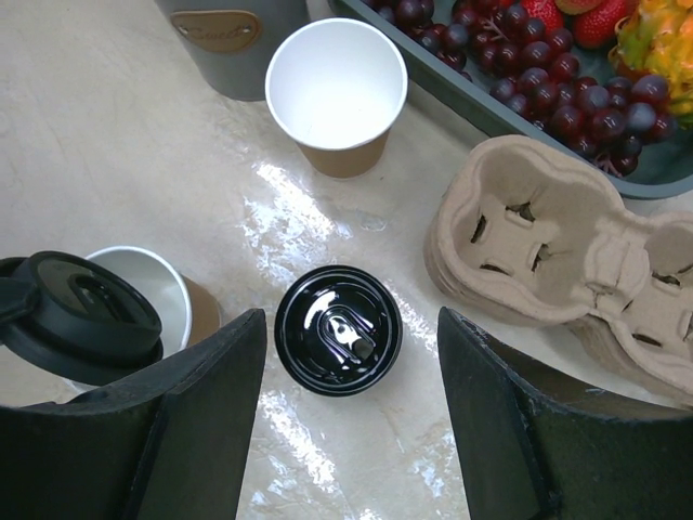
Question: Depth estimate for the loose lid at (338, 329), please. (in cm) Just the number.
Answer: 30

Question: In this photo, does the spot at pixel (132, 196) lie less than 20 centimetres from the point the shot was taken from? (Y/N)
Answer: N

Question: Looking at this photo, what's the depth of the spot at pixel (596, 107)? (in cm) Just the number.
Answer: 27

Question: Give me the difference in range between the spot at pixel (399, 298) and the spot at pixel (360, 65), the first being farther. (in cm) Just the number.
Answer: 6

Question: Estimate the distance between the camera and the spot at pixel (429, 48). (in cm) Just the number.
Answer: 32

Question: What's the depth to the spot at pixel (155, 206)? (in cm) Just the number.
Answer: 35

